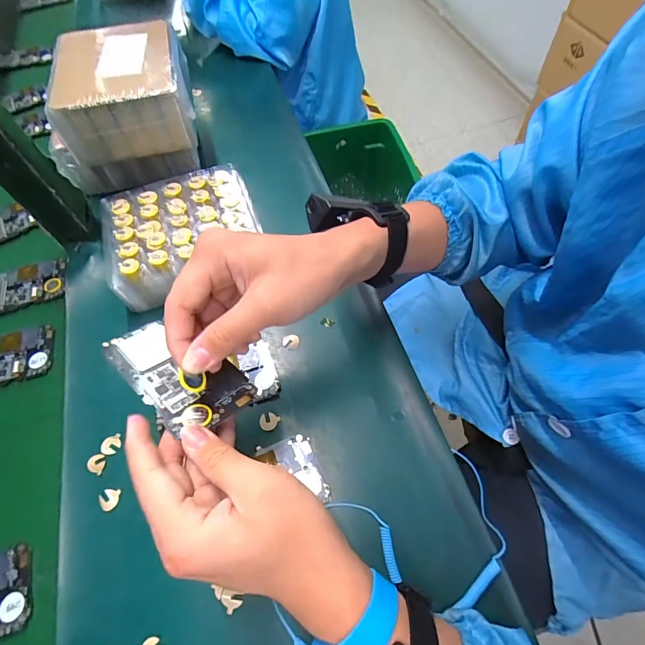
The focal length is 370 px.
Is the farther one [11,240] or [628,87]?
[11,240]

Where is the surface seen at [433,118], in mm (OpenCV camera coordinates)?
(495, -912, 1665)

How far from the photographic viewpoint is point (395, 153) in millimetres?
881

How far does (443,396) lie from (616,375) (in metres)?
0.318

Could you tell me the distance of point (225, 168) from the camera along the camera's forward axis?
1.580 ft

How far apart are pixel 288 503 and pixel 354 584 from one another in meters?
0.059

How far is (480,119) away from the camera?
1742 mm

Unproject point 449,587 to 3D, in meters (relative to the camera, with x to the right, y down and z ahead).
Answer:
(0.102, 0.214, 0.300)

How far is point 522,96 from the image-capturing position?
173.0 centimetres

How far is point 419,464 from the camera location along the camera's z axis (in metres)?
0.345

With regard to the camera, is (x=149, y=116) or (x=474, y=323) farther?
(x=474, y=323)

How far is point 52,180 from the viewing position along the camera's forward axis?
41.3 cm

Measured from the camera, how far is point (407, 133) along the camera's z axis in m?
1.703

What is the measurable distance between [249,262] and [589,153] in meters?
0.210

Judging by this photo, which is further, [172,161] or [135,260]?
[172,161]

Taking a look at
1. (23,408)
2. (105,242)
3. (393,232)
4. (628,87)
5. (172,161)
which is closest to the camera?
(628,87)

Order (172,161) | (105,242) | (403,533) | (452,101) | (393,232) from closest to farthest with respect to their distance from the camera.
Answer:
1. (393,232)
2. (403,533)
3. (105,242)
4. (172,161)
5. (452,101)

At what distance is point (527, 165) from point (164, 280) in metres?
0.370

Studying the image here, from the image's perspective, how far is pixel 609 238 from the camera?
25.1cm

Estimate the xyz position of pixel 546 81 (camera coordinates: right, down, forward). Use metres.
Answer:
(0.666, -0.718, 1.106)

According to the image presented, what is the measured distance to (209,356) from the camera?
24.2 cm

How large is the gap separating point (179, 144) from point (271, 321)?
1.113 feet

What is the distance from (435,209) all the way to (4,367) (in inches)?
19.25
